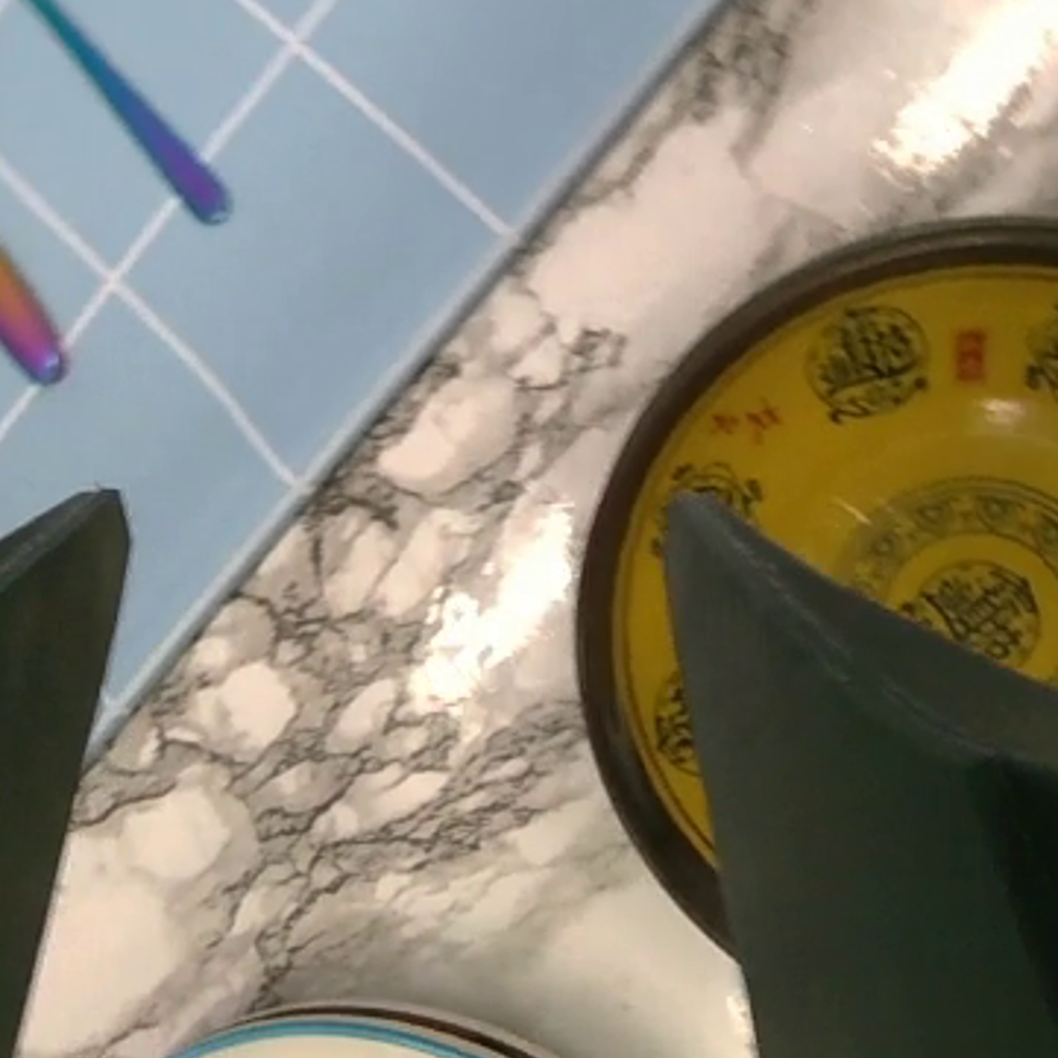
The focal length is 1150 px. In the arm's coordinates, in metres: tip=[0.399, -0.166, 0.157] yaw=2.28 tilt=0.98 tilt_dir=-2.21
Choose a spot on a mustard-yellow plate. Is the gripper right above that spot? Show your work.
Mustard-yellow plate: at (1056, 438)
Going straight down, the gripper lands at: (590, 491)
Offset right in the picture ≈ 0.096 m
Offset up in the picture ≈ 0.011 m
Picture right, in the arm's axes = (cos(yaw), sin(yaw)) = (cos(2.28), sin(2.28)) = (-0.651, 0.759)
Picture up, in the arm's axes = (-sin(yaw), cos(yaw)) = (-0.759, -0.651)
Move = offset right * picture right + offset up * picture up = 0.096 * (-0.651, 0.759) + 0.011 * (-0.759, -0.651) = (-0.071, 0.066) m
Goal = tip + move = (0.399, -0.166) + (-0.071, 0.066) = (0.328, -0.100) m
Distance to move = sqrt((-0.071)^2 + 0.066^2) = 0.097 m
Lined up (within 0.02 m)? 0.097 >= 0.02, so no
